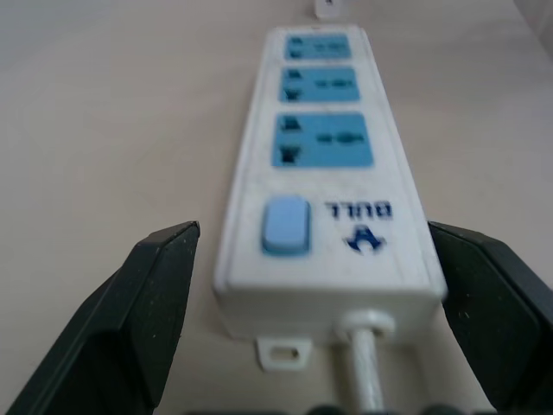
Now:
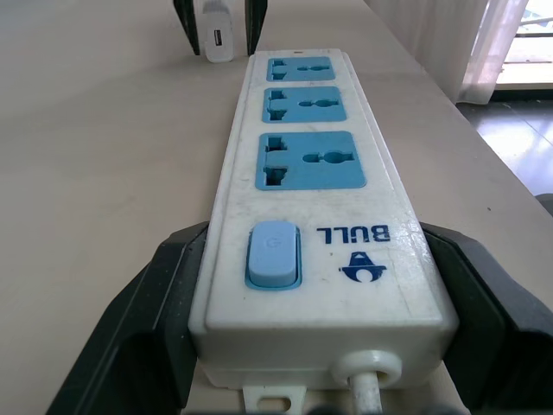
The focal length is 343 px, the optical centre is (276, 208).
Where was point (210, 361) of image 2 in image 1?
on the gripper
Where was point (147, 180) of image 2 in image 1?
hidden
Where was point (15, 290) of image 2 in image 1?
[155, 207]
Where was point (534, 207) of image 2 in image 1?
out of view
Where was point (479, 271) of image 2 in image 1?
on the gripper
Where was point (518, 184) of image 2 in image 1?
out of view
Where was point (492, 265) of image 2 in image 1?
on the gripper
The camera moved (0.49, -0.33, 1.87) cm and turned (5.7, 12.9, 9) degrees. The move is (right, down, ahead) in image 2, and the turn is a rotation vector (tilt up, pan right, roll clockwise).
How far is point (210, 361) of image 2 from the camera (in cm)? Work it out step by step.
In image 1: it moves with the camera, so can't triangulate
Depth by eye ~ 7.6 cm
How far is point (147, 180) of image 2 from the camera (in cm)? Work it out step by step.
In image 1: hidden, so can't triangulate
Depth by eye ~ 15.5 cm
